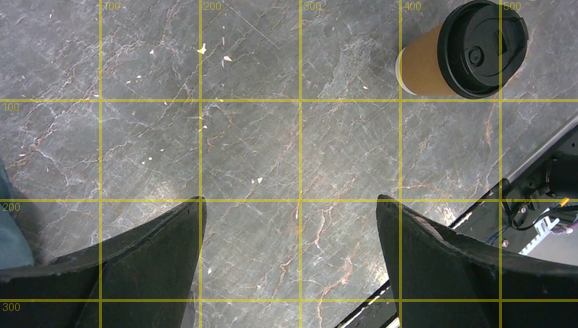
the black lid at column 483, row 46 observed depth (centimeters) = 26.1
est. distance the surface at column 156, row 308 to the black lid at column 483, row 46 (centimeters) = 31.0
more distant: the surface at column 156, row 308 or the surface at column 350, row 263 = surface at column 350, row 263
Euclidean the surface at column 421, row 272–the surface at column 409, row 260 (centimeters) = 1.0
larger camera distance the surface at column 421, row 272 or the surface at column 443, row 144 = surface at column 443, row 144
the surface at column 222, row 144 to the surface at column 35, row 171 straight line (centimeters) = 16.4
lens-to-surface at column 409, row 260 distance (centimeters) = 10.6
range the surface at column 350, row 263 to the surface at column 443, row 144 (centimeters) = 19.7
